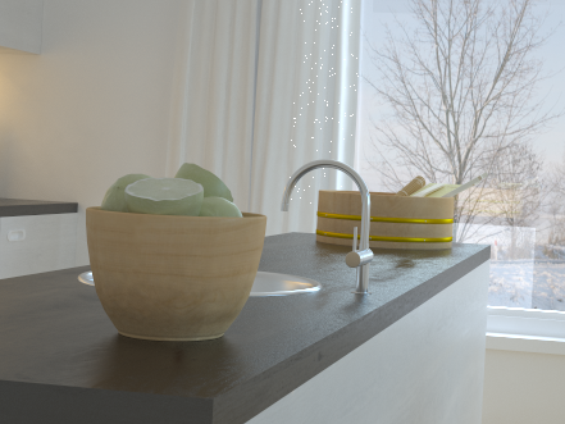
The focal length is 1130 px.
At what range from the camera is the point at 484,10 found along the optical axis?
4379mm

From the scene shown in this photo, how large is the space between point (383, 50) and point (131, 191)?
3.34m

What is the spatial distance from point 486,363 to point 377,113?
1.07m

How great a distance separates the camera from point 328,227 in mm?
3026

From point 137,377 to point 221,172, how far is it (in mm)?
3460

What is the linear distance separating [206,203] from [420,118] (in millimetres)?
3237

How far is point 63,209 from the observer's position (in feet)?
15.3

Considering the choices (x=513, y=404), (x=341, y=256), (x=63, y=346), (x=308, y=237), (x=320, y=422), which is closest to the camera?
(x=63, y=346)

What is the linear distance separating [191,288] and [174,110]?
3.37m

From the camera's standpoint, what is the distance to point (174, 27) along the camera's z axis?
183 inches

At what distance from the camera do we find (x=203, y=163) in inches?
179

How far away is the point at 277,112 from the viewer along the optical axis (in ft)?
14.5

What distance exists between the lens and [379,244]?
294 centimetres

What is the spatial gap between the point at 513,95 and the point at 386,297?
2.72 metres

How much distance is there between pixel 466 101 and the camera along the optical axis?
14.5ft

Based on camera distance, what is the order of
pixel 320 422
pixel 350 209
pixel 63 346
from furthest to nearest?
pixel 350 209, pixel 320 422, pixel 63 346

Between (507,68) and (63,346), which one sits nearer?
(63,346)

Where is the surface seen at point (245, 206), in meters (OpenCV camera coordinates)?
(-0.14, -0.02, 4.48)

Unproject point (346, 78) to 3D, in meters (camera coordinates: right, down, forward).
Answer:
(0.25, -0.52, 4.40)

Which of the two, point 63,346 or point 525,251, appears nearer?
point 63,346

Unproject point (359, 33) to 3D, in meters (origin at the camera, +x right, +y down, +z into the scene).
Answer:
(0.30, -0.70, 4.40)

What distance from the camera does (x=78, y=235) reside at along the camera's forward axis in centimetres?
477

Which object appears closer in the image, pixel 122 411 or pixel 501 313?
pixel 122 411
